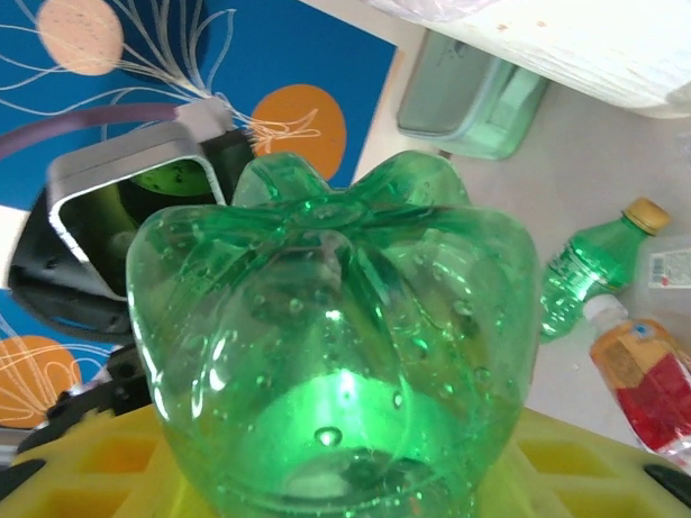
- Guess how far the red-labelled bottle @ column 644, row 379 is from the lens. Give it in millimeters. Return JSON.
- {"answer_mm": 315}
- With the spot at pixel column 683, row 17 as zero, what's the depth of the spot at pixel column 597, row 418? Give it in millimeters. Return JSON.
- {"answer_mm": 116}
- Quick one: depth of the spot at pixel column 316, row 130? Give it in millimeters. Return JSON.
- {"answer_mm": 710}
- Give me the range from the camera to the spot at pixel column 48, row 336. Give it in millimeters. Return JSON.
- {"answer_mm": 656}
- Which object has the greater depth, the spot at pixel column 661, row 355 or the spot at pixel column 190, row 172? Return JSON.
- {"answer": "spot at pixel column 661, row 355"}
